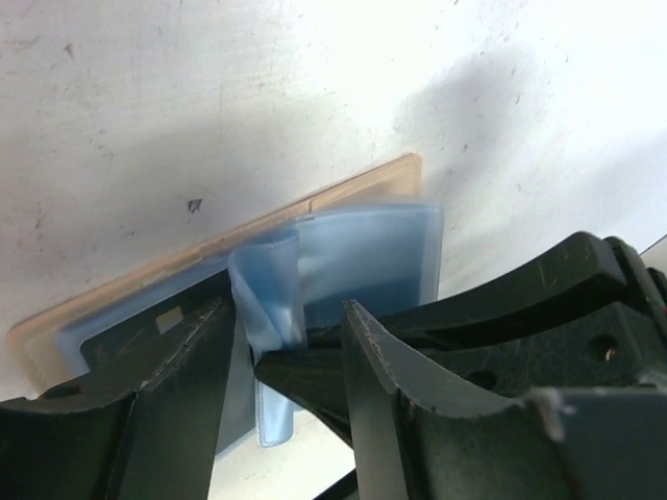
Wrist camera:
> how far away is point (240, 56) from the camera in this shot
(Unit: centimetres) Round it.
About 12 cm
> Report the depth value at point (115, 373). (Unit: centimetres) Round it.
About 8 cm
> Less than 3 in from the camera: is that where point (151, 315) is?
No
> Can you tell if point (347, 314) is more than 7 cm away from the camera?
Yes
